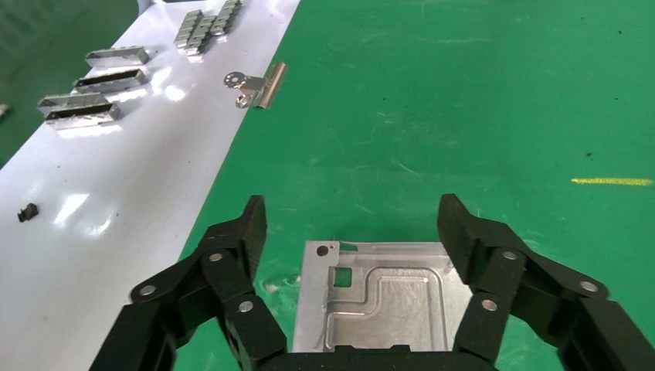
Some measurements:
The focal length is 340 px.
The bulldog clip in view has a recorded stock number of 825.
Distance of the spot at (x=136, y=239) from the lens, in inches?
Approximately 16.4 inches
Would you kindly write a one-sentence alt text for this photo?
A black two-fingered gripper is positioned at a silver metal part above a green surface, with small metal pieces lying on a white surface to the left.
The spot at (x=143, y=138) closer than the spot at (x=383, y=297)? Yes or no?
No
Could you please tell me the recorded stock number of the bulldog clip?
The recorded stock number of the bulldog clip is 825.
How much farther away does the spot at (x=453, y=72) sit than the spot at (x=489, y=158), in inches?
Approximately 2.4 inches
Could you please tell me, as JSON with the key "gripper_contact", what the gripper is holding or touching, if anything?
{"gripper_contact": "a flat silver metal part with a recessed pattern"}
Let me check the distance from the spot at (x=453, y=72) to the spot at (x=383, y=297). Give it in inches.
Approximately 9.7 inches
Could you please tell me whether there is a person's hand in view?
No, there is no person's hand in view.
